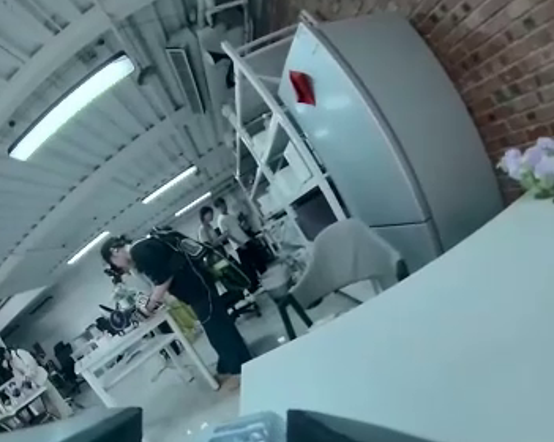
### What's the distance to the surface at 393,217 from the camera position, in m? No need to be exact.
1.05 meters

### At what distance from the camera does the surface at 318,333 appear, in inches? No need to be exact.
16 inches

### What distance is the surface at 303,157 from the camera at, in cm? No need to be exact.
143 centimeters

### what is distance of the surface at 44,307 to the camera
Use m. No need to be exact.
2.99 meters

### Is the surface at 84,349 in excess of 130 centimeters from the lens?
yes

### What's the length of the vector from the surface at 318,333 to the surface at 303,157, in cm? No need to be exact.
117 centimeters

